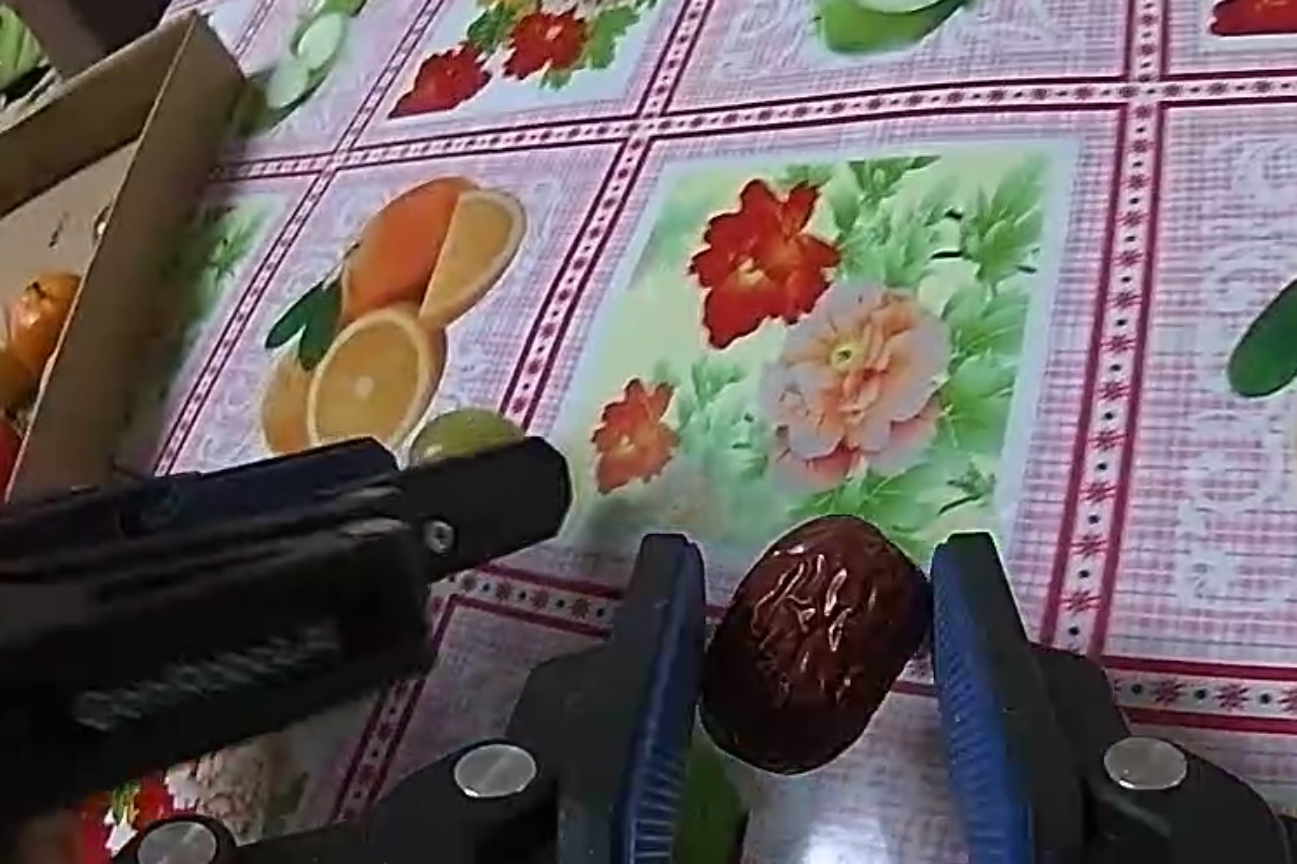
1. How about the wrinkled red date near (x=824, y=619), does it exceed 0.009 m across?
Yes
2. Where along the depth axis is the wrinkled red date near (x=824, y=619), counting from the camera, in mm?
117 mm.
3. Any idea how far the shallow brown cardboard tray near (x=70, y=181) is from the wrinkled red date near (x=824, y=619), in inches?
Looks like 18 in.
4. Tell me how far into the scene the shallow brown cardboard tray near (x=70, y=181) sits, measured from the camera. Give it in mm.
It's about 401 mm away.
